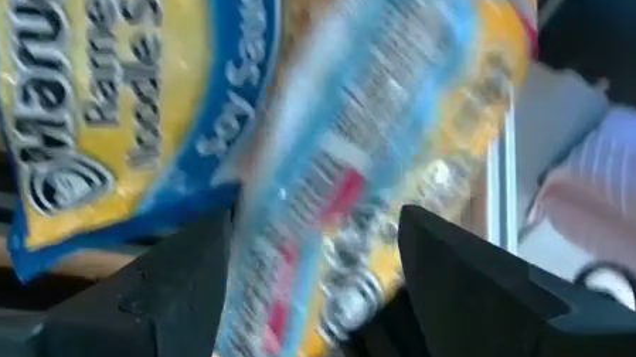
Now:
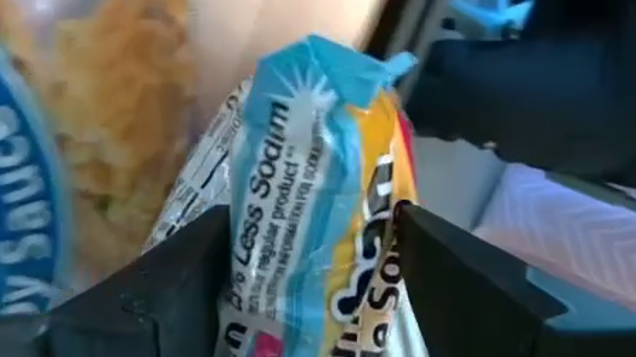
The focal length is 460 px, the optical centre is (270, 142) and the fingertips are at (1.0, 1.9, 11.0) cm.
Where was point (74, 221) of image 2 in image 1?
[276, 61]
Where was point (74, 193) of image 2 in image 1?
[282, 37]
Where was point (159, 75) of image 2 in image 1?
out of view
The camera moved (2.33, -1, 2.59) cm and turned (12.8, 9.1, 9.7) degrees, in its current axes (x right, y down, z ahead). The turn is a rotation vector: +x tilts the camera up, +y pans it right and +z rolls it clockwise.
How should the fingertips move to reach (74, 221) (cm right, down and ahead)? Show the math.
Match in image 1: (276, 61)
Lens distortion: small
Without the rotation = (276, 61) rotated by (-12.8, -9.1, -9.7) degrees = (198, 170)
Parallax in x = 198 - 74 = 124 px
Pixels from centre = 198 - 270 = -72 px
Depth = (focal length * move right - pixels from centre * move ahead) / parallax = (460 * 2.33 - (-72) * 2.59) / 124 = (1071.8 - (-186.48)) / 124 = 1258.28 / 124 = 10.1 cm
Right of the camera = (x - centre x) * depth / focal length = (74 - 270) * 10.1 / 460 = -4.3 cm
Down from the camera = (y - centre y) * depth / focal length = (221 - 142) * 10.1 / 460 = 1.7 cm
Offset = (right, down, depth) - fingertips = (-4.3, 1.7, 10.1) - (1.0, 1.9, 11.0) = (-5.3, -0.2, -0.9) cm
Between the fingers? no
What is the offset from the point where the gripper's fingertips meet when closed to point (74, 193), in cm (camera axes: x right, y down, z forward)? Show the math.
Match in image 1: (282, 37)
Lens distortion: small
Without the rotation = (282, 37) rotated by (-12.8, -9.1, -9.7) degrees = (200, 146)
Parallax in x = 200 - 74 = 126 px
Pixels from centre = 200 - 270 = -70 px
Depth = (focal length * move right - pixels from centre * move ahead) / parallax = (460 * 2.33 - (-70) * 2.59) / 126 = (1071.8 - (-181.3)) / 126 = 1253.1 / 126 = 9.9 cm
Right of the camera = (x - centre x) * depth / focal length = (74 - 270) * 9.9 / 460 = -4.2 cm
Down from the camera = (y - centre y) * depth / focal length = (193 - 142) * 9.9 / 460 = 1.1 cm
Offset = (right, down, depth) - fingertips = (-4.2, 1.1, 9.9) - (1.0, 1.9, 11.0) = (-5.2, -0.8, -1.1) cm
Between the fingers? no
